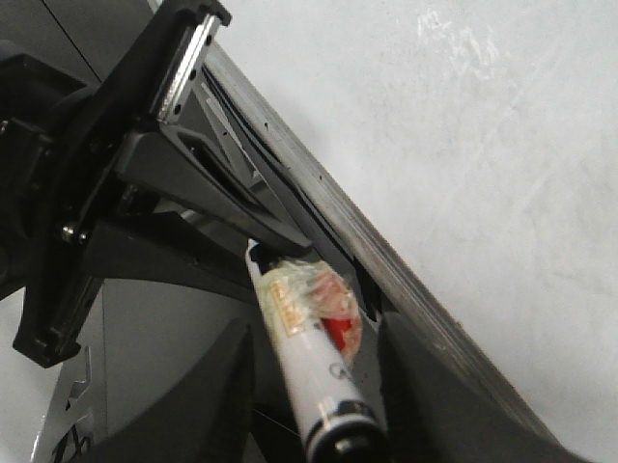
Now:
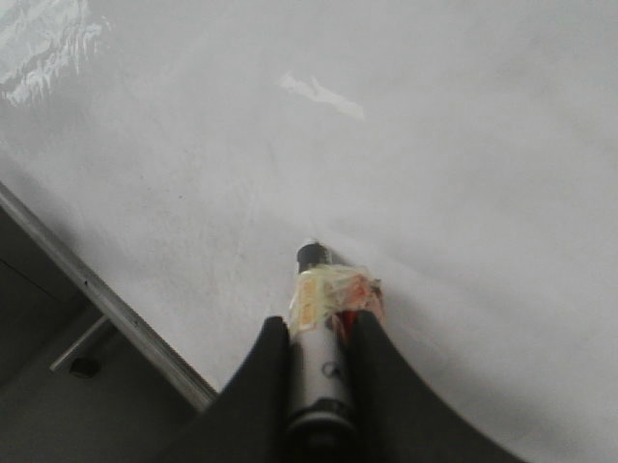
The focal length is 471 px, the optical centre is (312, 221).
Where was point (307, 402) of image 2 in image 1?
moved
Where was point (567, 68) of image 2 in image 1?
out of view
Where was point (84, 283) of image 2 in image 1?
[263, 124]
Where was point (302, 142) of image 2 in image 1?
out of view
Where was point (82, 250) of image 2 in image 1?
[269, 87]
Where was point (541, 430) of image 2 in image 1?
out of view
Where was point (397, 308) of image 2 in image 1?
out of view
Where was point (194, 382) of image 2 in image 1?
[385, 258]
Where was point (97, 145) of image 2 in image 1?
out of view
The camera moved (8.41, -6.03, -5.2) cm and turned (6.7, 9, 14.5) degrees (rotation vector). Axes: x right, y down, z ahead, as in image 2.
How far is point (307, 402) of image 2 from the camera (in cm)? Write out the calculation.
Same point in image 1: it moved, so can't triangulate
Depth by eye: about 8.4 cm
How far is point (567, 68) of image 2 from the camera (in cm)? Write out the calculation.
Same point in image 1: out of view, so can't triangulate
Depth by eye: about 17.5 cm
